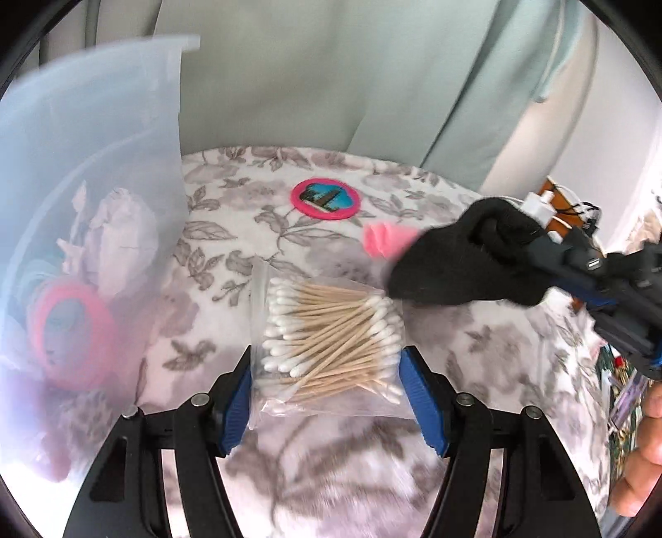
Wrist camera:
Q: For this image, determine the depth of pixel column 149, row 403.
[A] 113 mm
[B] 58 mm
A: [A] 113 mm
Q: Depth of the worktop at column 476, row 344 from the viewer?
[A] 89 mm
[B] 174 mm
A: [B] 174 mm
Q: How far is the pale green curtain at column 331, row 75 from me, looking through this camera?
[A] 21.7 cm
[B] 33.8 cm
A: [A] 21.7 cm
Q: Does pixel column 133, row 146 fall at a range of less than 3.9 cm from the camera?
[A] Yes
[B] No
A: [B] No
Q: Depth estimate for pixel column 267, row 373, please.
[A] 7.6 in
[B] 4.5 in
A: [B] 4.5 in
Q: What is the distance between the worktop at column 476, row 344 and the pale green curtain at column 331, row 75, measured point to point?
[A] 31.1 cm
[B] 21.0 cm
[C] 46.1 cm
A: [A] 31.1 cm
